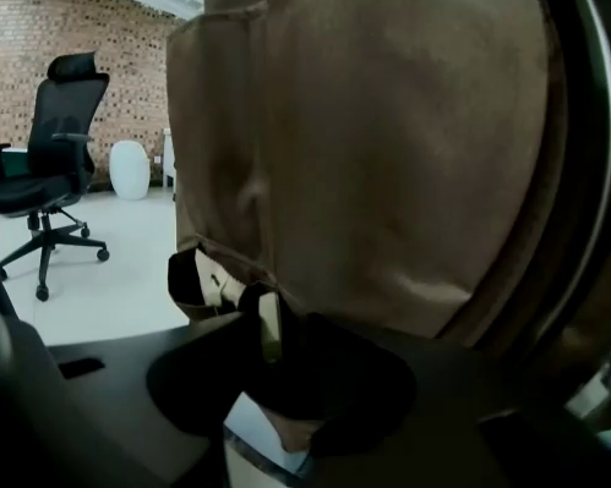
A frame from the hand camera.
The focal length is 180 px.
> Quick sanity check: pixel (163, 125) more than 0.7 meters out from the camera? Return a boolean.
True
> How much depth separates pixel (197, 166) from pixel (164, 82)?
Approx. 1.25 meters.
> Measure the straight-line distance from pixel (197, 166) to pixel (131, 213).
Approx. 1.81 meters.
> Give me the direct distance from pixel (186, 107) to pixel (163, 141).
Approx. 2.72 meters.
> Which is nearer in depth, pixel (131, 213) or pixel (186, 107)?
Pixel (186, 107).
